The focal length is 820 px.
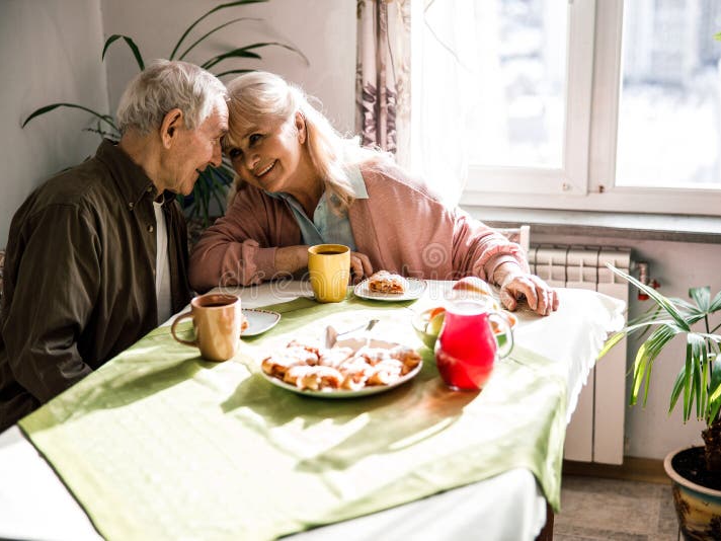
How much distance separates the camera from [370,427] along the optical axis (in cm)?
120

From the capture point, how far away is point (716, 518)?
2198 mm

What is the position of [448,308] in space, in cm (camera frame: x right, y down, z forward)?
(14, 6, 133)

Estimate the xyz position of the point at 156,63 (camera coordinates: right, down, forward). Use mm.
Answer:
(-469, -476, 1896)

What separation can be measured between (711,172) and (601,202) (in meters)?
0.36

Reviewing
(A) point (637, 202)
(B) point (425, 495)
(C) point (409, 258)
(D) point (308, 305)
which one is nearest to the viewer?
(B) point (425, 495)

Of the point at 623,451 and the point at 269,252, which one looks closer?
the point at 269,252

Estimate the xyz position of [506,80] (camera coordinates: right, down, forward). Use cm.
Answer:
(50, -65, 280)

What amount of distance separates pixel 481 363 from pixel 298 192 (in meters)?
1.00

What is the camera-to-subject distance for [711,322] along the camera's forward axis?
8.58ft

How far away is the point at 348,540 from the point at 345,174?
132 cm

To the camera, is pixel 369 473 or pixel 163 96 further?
pixel 163 96

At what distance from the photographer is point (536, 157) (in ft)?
9.35

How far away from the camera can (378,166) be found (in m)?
2.17

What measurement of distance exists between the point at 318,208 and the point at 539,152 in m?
1.05

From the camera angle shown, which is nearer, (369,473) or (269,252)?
(369,473)

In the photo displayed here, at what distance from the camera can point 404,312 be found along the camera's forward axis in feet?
5.69

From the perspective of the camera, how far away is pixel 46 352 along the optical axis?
165 cm

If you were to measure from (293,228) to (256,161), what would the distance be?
231 millimetres

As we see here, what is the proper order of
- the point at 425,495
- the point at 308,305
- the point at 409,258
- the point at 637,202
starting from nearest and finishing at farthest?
the point at 425,495 → the point at 308,305 → the point at 409,258 → the point at 637,202

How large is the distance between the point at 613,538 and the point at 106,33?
2.37 metres

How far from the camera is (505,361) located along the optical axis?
144 cm

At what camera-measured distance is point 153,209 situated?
197 cm
